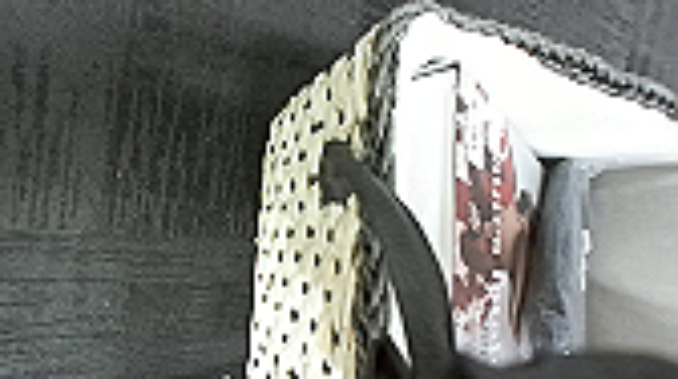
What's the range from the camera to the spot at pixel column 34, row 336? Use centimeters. 34.2 cm.
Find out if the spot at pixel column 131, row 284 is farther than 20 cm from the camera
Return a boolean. True
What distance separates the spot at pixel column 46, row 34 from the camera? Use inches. 12.4 in.
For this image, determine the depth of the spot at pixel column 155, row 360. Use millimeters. 397 mm.
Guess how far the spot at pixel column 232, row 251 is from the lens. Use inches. 16.6 in.
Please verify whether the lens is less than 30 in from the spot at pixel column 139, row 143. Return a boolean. True
